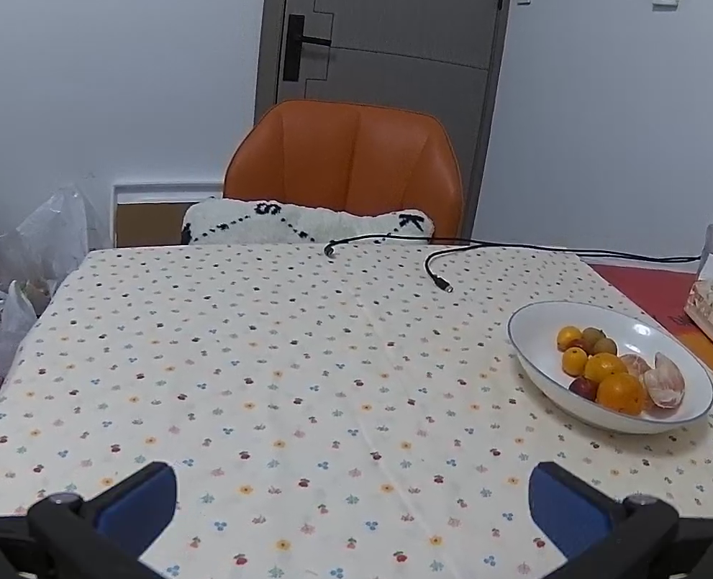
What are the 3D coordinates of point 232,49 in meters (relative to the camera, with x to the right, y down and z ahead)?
(-0.419, -0.824, 1.662)

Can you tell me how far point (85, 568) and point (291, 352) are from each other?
397 mm

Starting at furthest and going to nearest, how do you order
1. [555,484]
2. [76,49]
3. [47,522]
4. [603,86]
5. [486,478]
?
[76,49], [603,86], [486,478], [555,484], [47,522]

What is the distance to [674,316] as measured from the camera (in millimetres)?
654

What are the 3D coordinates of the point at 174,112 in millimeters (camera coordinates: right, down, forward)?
(-621, -619, 1699)

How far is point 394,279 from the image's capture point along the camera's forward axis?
0.639 metres

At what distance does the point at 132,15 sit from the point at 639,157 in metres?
1.613

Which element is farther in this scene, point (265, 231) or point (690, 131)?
point (690, 131)

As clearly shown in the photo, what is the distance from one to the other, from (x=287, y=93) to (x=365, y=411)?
62.70 inches

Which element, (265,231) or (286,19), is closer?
(265,231)

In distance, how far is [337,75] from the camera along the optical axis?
1783 millimetres

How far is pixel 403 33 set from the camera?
1.768 meters

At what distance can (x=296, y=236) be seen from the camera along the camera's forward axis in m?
0.991

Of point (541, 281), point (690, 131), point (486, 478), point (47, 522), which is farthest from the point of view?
point (690, 131)

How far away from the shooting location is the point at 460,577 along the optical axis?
0.262 m

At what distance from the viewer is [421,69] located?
6.052 feet

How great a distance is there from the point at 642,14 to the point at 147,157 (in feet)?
5.325

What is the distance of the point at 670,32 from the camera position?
3.493ft

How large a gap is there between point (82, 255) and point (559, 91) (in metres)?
1.605

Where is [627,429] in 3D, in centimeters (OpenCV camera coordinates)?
(21.3, 10.6, 37.1)

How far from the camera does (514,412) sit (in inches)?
16.28

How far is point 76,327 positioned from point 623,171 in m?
1.342

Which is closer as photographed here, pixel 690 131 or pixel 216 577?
pixel 216 577
